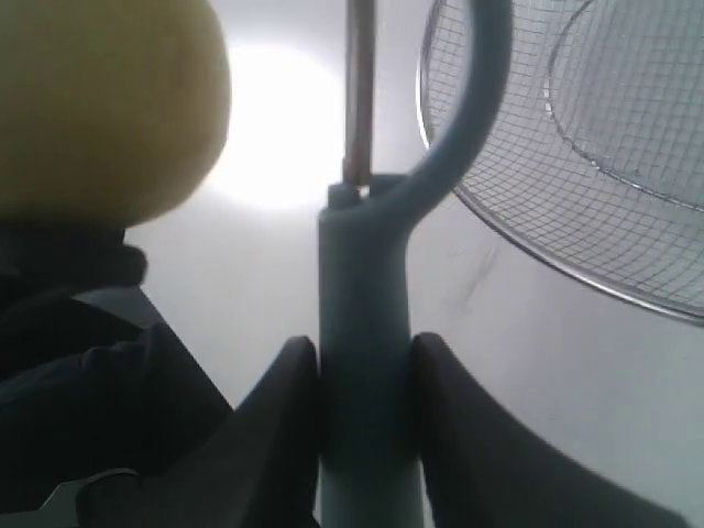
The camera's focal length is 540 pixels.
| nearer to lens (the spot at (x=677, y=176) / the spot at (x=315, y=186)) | The spot at (x=677, y=176). |
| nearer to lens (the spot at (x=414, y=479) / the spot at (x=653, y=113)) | The spot at (x=414, y=479). |
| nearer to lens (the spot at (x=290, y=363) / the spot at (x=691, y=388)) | The spot at (x=290, y=363). |
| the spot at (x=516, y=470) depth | 6.6 centimetres. |
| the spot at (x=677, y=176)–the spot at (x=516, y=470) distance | 23.9 centimetres. |
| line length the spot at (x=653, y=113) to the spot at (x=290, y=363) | 24.4 centimetres. |
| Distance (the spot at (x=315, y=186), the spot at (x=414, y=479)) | 39.0 centimetres. |
